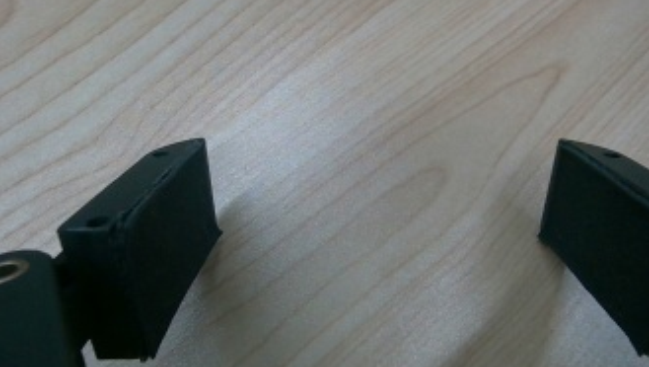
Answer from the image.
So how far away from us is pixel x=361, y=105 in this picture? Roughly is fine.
12 centimeters
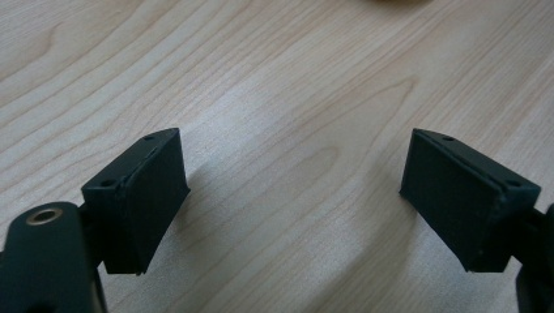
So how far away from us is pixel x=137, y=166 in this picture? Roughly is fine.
7 centimeters
